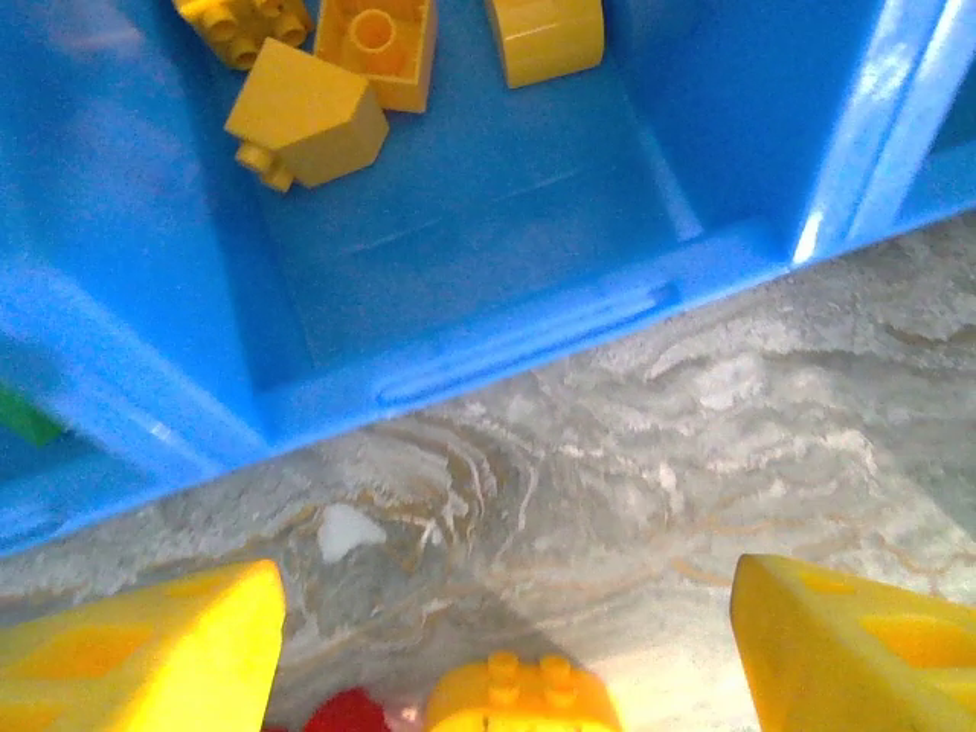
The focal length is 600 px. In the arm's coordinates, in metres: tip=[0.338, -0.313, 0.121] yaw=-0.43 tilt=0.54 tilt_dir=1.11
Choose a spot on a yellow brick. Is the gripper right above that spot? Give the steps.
Yellow brick: pixel (519, 702)
Spot straight below the gripper: (499, 504)
Error right in the image ≈ 0.005 m
Error up in the image ≈ -0.051 m
Image right, in the arm's axes = (cos(yaw), sin(yaw)) = (cos(-0.43), sin(-0.43)) = (0.909, -0.417)
Image up, in the arm's axes = (-sin(yaw), cos(yaw)) = (0.417, 0.909)
Move = error right · image right + error up · image up = 0.005 · (0.909, -0.417) + (-0.051) · (0.417, 0.909) = (-0.017, -0.048) m
New position = tip + move = (0.338, -0.313) + (-0.017, -0.048) = (0.321, -0.361) m
Distance to move = √((-0.017)² + (-0.048)²) = 0.051 m
Lined up (within 0.02 m)? 0.051 ≥ 0.02, so no
